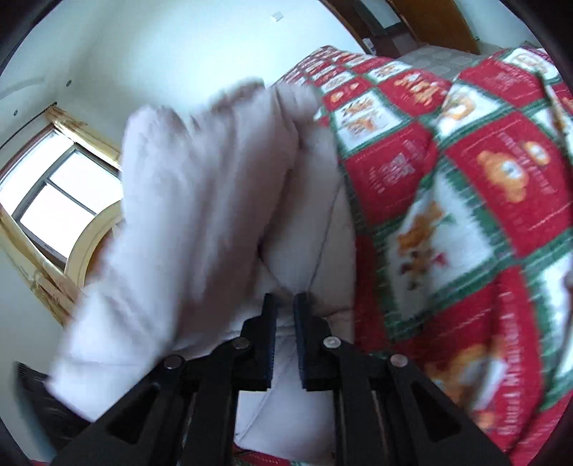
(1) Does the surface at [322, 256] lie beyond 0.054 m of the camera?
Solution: Yes
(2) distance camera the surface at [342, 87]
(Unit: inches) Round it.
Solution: 11 in
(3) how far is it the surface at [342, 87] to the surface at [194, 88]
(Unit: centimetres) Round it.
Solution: 207 cm
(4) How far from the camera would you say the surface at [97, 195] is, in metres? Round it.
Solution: 1.53 m
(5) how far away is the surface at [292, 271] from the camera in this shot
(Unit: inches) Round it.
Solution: 5 in
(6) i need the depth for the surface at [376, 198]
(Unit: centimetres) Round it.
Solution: 14 cm
